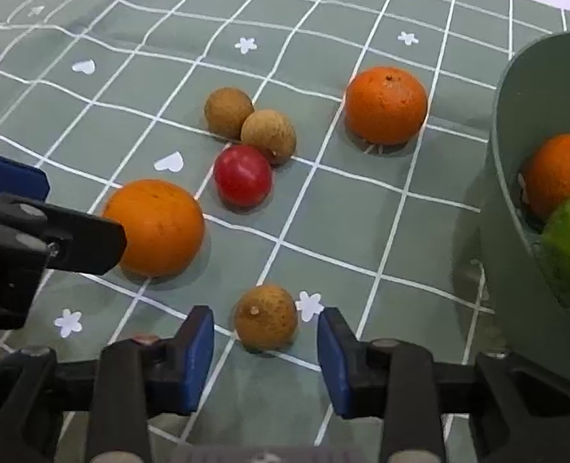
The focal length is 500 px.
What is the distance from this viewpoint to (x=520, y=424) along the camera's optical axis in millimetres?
63

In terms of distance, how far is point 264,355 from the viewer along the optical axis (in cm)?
20.3

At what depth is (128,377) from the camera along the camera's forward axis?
84 millimetres

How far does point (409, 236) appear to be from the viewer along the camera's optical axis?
23.5 cm

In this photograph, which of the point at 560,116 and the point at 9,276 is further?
the point at 560,116

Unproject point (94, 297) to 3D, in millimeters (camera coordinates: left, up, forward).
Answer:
(85, -31, 216)

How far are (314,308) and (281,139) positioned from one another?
0.08 meters

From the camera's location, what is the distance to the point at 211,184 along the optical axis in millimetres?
251

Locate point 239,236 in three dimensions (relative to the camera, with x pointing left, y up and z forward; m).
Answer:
(0.021, -0.003, 0.235)

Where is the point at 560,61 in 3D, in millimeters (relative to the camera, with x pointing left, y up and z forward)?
(-131, 77, 203)

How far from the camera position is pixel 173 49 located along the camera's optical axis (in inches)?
12.22

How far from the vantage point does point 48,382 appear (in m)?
0.08

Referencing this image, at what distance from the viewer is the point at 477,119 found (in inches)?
10.84

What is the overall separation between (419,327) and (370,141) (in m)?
0.10

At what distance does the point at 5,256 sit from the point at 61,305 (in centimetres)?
14.0

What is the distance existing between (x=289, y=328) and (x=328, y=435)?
4.5cm

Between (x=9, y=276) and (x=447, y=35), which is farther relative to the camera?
(x=447, y=35)

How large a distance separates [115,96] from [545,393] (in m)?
0.28

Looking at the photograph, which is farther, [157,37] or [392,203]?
[157,37]

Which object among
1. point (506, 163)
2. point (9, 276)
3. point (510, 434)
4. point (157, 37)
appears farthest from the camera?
point (157, 37)

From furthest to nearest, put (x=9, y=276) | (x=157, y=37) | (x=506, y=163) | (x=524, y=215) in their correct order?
(x=157, y=37), (x=524, y=215), (x=506, y=163), (x=9, y=276)

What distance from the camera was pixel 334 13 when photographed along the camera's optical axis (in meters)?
0.33

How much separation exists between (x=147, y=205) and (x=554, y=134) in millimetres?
196
